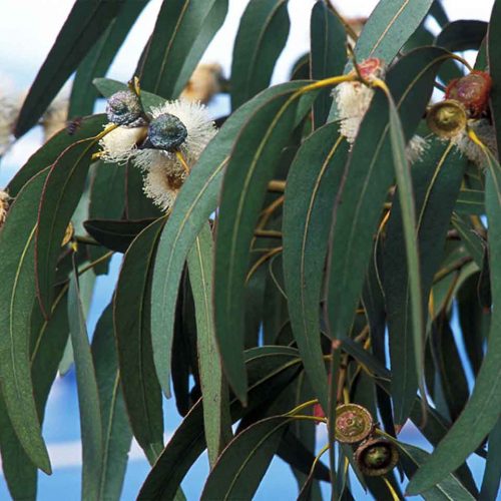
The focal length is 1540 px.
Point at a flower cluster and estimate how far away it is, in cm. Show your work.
Pixel: (157, 141)
Edge pixels: (107, 107), (192, 165)
Size in pixels = sqrt((192 - 107)^2 + (165 - 107)^2) = 103 px
True size: about 5.8 cm
Distance from the camera = focal length * true size / size in pixels = 1540 * 5.8 / 103 = 86.7 cm
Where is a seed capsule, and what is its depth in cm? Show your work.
Pixel: (471, 92)
Edge pixels: (449, 83), (488, 98)
Size in pixels = sqrt((488 - 449)^2 + (98 - 83)^2) = 42 px
True size: about 2.2 cm
Distance from the camera = focal length * true size / size in pixels = 1540 * 2.2 / 42 = 80.7 cm
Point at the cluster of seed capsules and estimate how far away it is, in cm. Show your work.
Pixel: (366, 440)
Edge pixels: (340, 405), (388, 471)
Size in pixels = sqrt((388 - 340)^2 + (471 - 405)^2) = 82 px
True size: about 4.8 cm
Distance from the camera = focal length * true size / size in pixels = 1540 * 4.8 / 82 = 90.1 cm
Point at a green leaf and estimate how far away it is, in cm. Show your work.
Pixel: (190, 225)
Edge pixels: (160, 385), (272, 87)
Size in pixels = sqrt((272 - 160)^2 + (385 - 87)^2) = 318 px
True size: about 16.2 cm
Distance from the camera = focal length * true size / size in pixels = 1540 * 16.2 / 318 = 78.5 cm
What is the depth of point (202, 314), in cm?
84.1
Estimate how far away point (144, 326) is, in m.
0.921
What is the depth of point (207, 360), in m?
0.832
